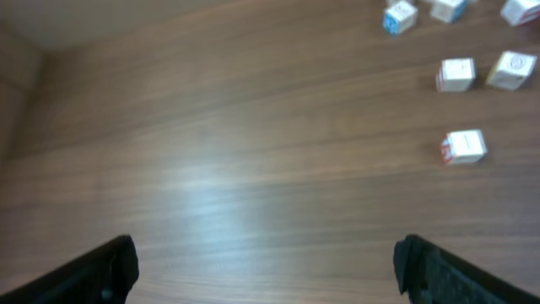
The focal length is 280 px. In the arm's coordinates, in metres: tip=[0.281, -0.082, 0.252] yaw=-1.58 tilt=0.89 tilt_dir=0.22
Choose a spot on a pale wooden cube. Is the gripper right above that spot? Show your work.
Pale wooden cube: pixel (510, 72)
Going straight down, the gripper lands at: (329, 264)
Offset right in the picture ≈ 0.232 m
Offset up in the picture ≈ 0.211 m
Picture right, in the arm's axes = (cos(yaw), sin(yaw)) = (cos(-1.58), sin(-1.58)) = (-0.009, -1.000)
Picture up, in the arm's axes = (-sin(yaw), cos(yaw)) = (1.000, -0.009)
Move = offset right × picture right + offset up × picture up = 0.232 × (-0.009, -1.000) + 0.211 × (1.000, -0.009) = (0.209, -0.234) m
Goal = tip + move = (0.281, -0.082) + (0.209, -0.234) = (0.490, -0.316) m
Length of the move = √(0.209² + (-0.234)²) = 0.314 m
Lined up (within 0.02 m)? 0.314 ≥ 0.02, so no
